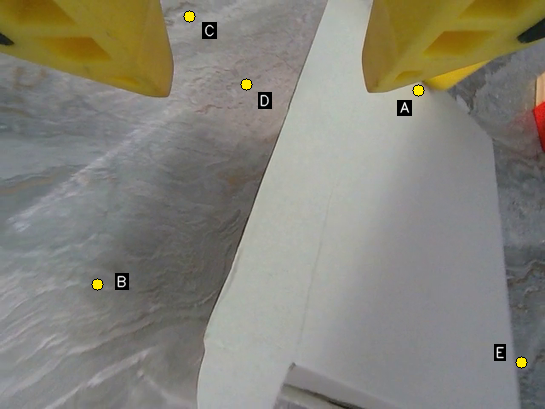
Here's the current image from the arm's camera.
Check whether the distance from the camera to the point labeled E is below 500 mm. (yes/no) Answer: yes
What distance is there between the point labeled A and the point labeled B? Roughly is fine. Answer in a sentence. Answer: The vector from the point labeled A to the point labeled B has a length of 213 mm.
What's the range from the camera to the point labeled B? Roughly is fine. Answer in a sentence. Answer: The camera depth at the point labeled B is 138 mm.
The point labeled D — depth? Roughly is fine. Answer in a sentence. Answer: Measured from the camera, the point labeled D is 216 mm away.
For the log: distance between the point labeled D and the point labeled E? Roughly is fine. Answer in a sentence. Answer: The actual distance between the point labeled D and the point labeled E is close to 244 mm.
